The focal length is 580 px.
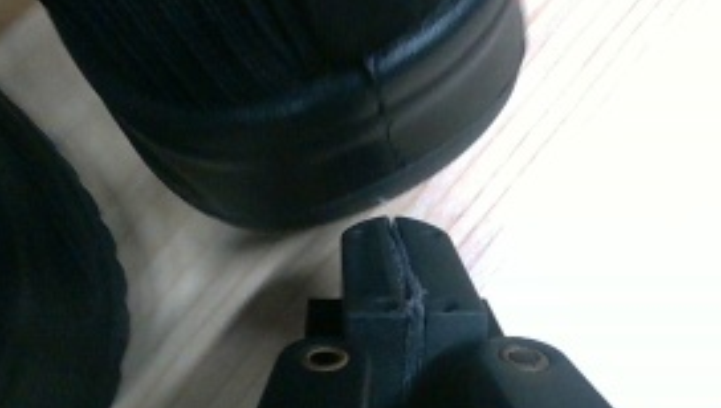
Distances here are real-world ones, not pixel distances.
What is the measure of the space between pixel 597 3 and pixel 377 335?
0.10 meters

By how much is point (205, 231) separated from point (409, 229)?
0.167 ft

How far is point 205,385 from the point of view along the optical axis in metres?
0.12

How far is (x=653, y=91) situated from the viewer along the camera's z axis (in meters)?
0.13

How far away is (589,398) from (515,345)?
13 mm

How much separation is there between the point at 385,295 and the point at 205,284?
5.6 centimetres

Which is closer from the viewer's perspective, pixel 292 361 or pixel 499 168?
pixel 292 361

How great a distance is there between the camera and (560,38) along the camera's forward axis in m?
0.14

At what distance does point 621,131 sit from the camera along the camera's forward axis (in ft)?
0.43

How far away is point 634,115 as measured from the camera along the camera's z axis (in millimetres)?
133

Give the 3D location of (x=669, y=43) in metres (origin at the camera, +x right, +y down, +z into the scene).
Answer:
(0.071, -0.037, 0.137)

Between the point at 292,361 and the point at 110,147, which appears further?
the point at 110,147

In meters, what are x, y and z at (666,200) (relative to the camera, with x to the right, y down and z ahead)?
(0.066, -0.001, 0.127)

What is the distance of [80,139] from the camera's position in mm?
132

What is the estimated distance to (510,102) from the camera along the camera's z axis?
0.13 meters

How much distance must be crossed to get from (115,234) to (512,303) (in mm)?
88

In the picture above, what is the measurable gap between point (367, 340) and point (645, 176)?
83 millimetres

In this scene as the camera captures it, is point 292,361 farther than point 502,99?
No

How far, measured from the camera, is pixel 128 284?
0.12 m

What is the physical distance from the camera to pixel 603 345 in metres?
0.12

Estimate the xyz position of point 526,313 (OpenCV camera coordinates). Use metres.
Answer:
(0.035, 0.023, 0.120)
